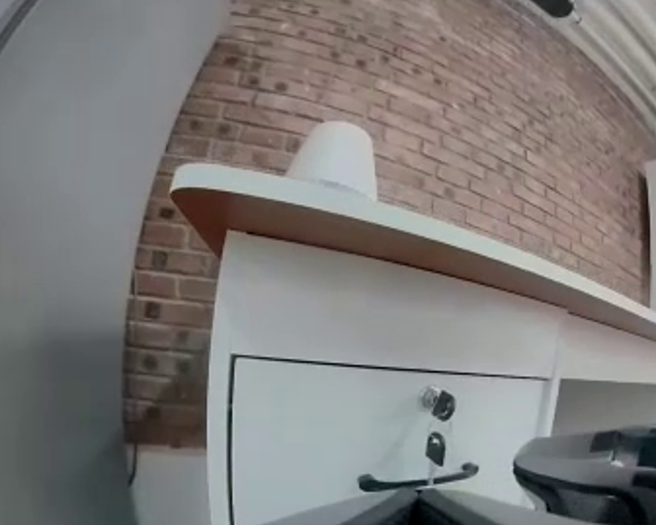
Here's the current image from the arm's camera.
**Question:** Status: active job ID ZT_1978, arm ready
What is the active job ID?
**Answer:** The active job ID is ZT_1978.

**Question:** Need the closer of the spot at pixel x=348, y=508 and the spot at pixel x=617, y=192 to the camera. Return JSON.
**Answer:** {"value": "spot at pixel x=348, y=508"}

**Question:** Report the depth value at the handle seen at x=412, y=481. Measure in cm. Return JSON.
**Answer:** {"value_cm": 18.9}

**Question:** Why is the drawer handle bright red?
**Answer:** The drawer handle isn't red; it is black.

**Question:** Depth of the spot at pixel x=520, y=125 from the viewer (cm)? Return JSON.
**Answer:** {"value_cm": 99.7}

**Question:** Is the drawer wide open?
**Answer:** No, the drawer is closed.

**Question:** closer one? the spot at pixel x=528, y=287 / the spot at pixel x=442, y=250
Return JSON.
**Answer:** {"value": "spot at pixel x=442, y=250"}

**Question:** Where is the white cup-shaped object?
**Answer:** It is on top of the white desk, near its rounded corner.

